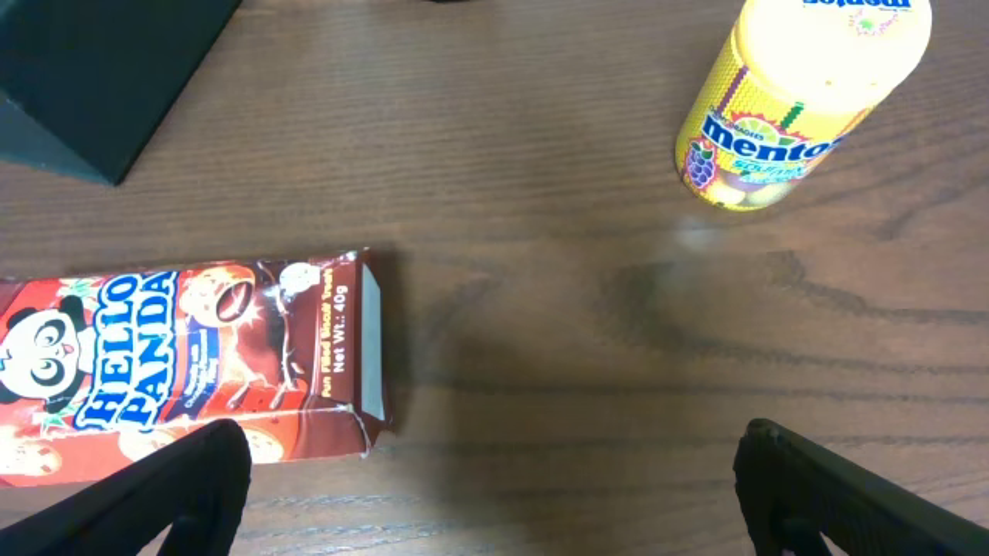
- Splitting the image down the middle, would the left piece hold less or more of the yellow bottle at (819, 54) than the right piece?
[A] less
[B] more
- A
- Which direction, right or left, would you tug the yellow bottle at (819, 54) to get it nearer the middle of the image?
[A] right
[B] left
- B
